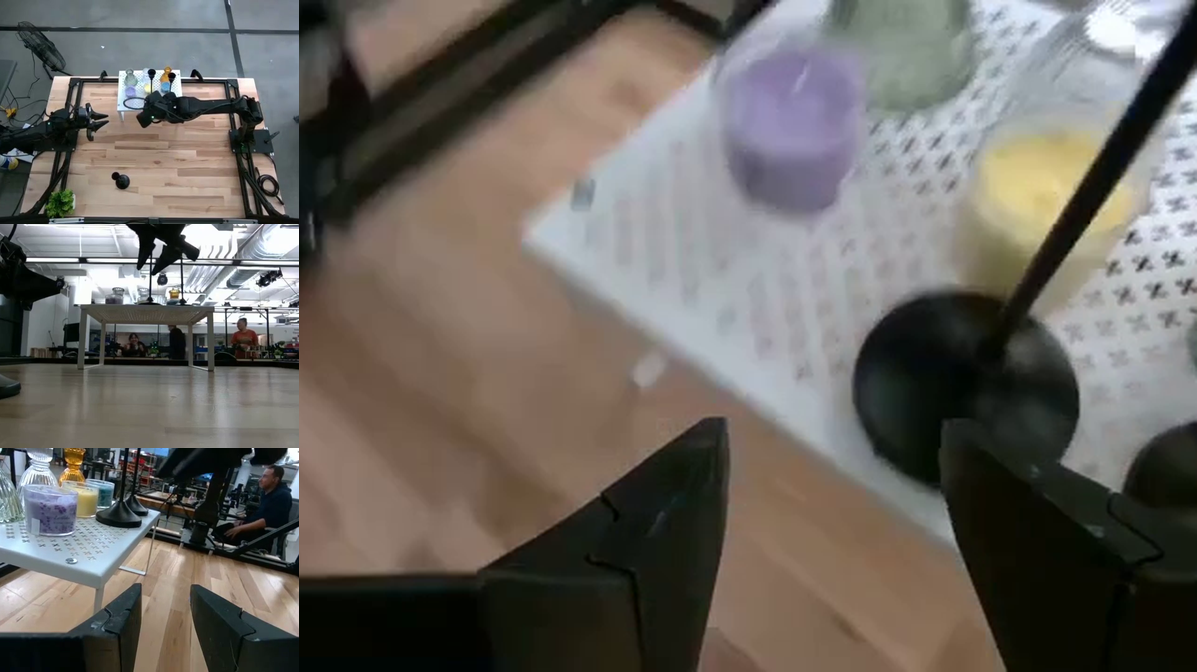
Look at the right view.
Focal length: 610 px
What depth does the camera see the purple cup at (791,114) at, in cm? 20.4
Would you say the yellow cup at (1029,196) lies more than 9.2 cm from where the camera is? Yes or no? Yes
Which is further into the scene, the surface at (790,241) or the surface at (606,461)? surface at (606,461)
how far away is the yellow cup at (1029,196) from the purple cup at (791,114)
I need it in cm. 8.2
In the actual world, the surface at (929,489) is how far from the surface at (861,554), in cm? 15.8
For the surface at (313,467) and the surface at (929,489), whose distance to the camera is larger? surface at (313,467)
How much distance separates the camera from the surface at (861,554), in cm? 31.9
